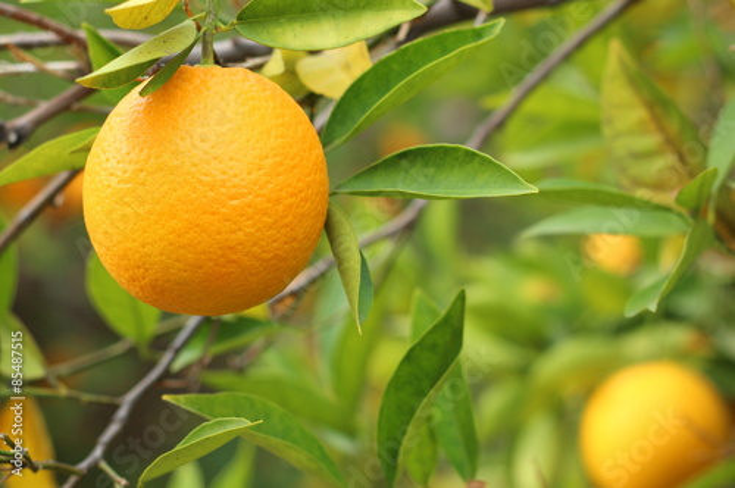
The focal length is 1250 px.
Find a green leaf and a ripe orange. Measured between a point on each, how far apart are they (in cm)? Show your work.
Green leaf: at (437, 175), depth ≈ 38.1 cm
Ripe orange: at (205, 190), depth ≈ 35.0 cm
Gap in the image plane ≈ 6.7 cm
Depth gap = 38.1 − 35.0 = 3.1 cm
Total distance = √(gap in the image plane² + depth gap²) = √(6.7² + 3.1²) = 7.4 cm
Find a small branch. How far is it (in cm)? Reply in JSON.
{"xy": [71, 396], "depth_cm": 49.4}
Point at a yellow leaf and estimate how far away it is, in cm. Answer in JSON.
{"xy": [334, 69], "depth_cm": 41.5}
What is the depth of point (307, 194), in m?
0.364
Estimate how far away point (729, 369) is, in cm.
60.2
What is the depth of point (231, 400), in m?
0.410
